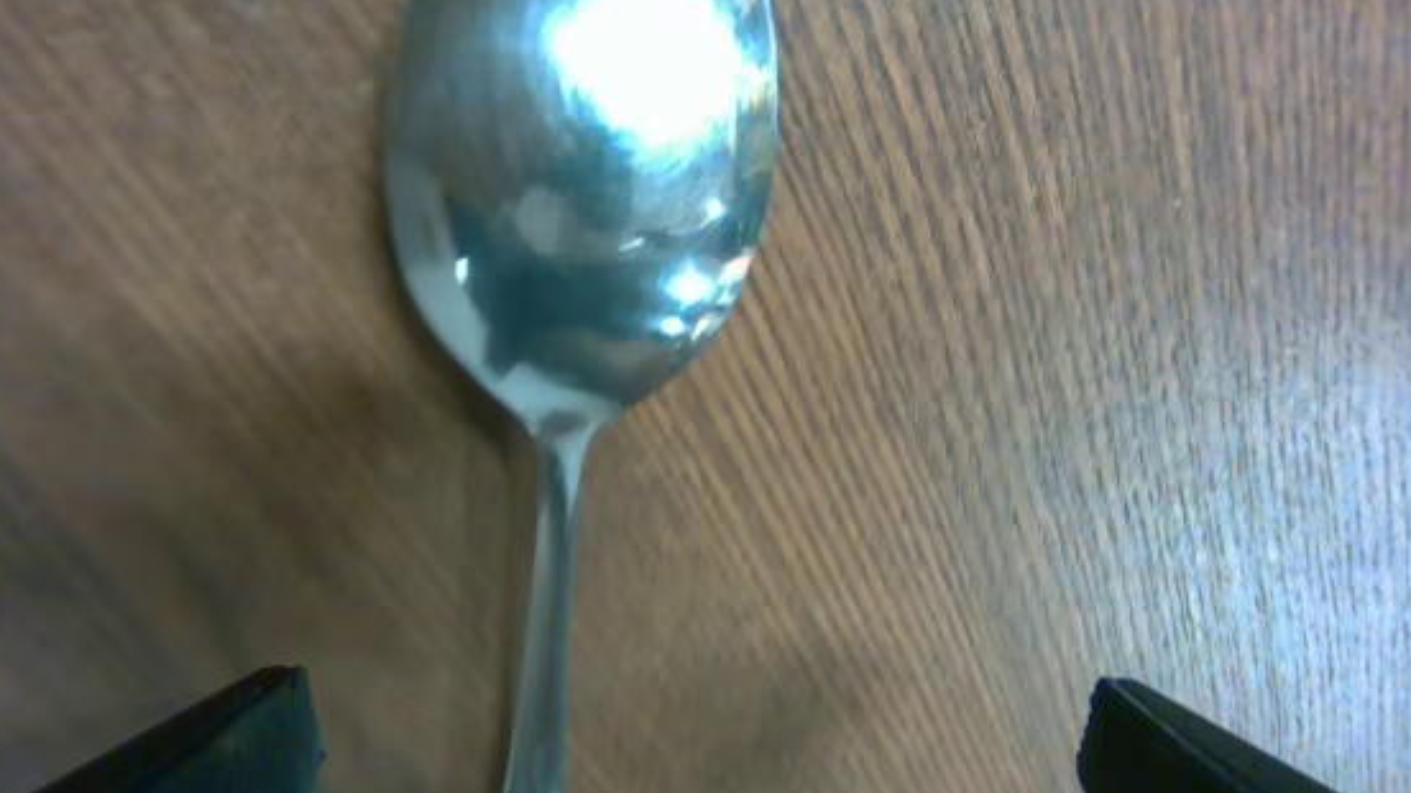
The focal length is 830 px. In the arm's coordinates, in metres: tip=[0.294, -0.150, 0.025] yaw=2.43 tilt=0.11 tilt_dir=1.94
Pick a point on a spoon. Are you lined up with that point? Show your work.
Spoon: at (584, 95)
Going straight down, the gripper lands at: (671, 535)
Error right in the image ≈ -0.010 m
Error up in the image ≈ 0.063 m
Image right, in the arm's axes = (cos(yaw), sin(yaw)) = (cos(2.43), sin(2.43)) = (-0.757, 0.653)
Image up, in the arm's axes = (-sin(yaw), cos(yaw)) = (-0.653, -0.757)
Move = error right · image right + error up · image up = -0.010 · (-0.757, 0.653) + 0.063 · (-0.653, -0.757) = (-0.034, -0.054) m
New position = tip + move = (0.294, -0.150) + (-0.034, -0.054) = (0.260, -0.204) m
Distance to move = √((-0.034)² + (-0.054)²) = 0.064 m
Lined up (within 0.02 m)? 0.064 ≥ 0.02, so no
